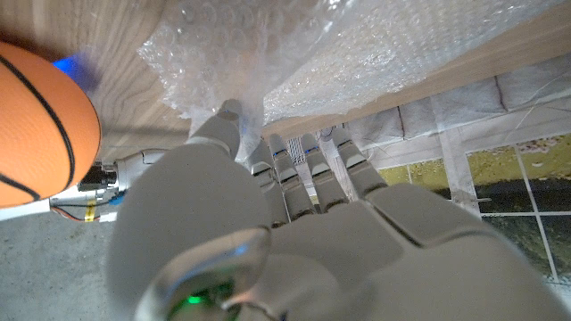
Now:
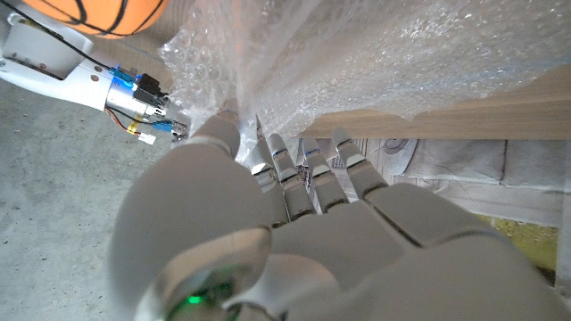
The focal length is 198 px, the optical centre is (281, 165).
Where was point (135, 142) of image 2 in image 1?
[81, 232]
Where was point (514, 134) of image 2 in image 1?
[401, 101]
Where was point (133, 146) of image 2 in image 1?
[81, 237]
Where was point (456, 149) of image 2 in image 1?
[370, 122]
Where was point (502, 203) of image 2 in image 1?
[409, 153]
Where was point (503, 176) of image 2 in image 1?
[404, 133]
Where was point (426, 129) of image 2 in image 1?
[344, 117]
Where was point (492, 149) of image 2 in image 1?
[392, 115]
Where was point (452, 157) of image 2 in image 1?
[370, 129]
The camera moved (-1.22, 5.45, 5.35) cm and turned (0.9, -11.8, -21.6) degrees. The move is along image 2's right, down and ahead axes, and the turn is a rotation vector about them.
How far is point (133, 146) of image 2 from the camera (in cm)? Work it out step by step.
Match in image 1: (81, 237)
Lens distortion: small, but non-square pixels can throw off triangulation
Depth ≈ 61.1 cm
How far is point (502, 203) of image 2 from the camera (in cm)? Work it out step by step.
Match in image 1: (409, 153)
Lens distortion: small
Corrected for the turn = (409, 153) rotated by (-0.9, 11.8, 21.6) degrees = (470, 219)
Disparity in x = 470 − 502 = -32 px
Pixels from centre = 470 − 281 = 189 px
Depth = (focal length × move right − pixels from centre × move ahead) / disparity = (198 × (-1.22) − 189 × 5.35) / (-32) = (-241.56 − 1011.15) / (-32) = -1252.71 / (-32) = 39.1 cm
